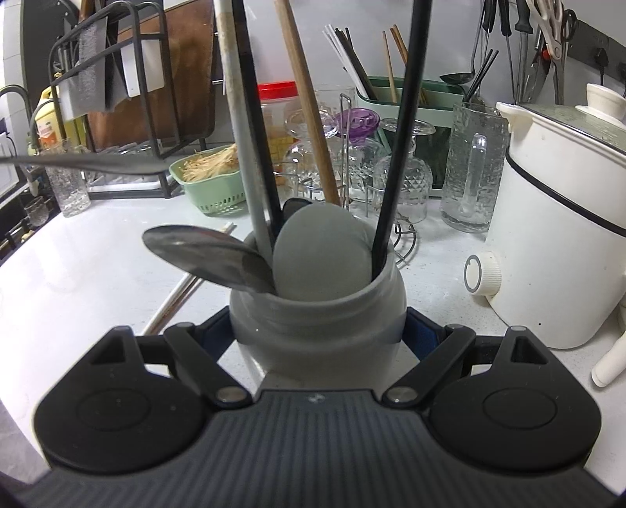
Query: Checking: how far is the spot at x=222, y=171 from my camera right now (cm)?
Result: Approx. 32.3 cm.
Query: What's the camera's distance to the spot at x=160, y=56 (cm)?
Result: Approx. 34.1 cm.
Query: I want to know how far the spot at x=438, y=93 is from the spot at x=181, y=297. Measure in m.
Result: Approx. 0.403 m.
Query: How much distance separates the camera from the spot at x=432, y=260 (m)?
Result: Approx. 0.268 m.
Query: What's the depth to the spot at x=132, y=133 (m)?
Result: Approx. 0.438 m.
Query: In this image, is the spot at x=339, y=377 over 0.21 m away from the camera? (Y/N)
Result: N.
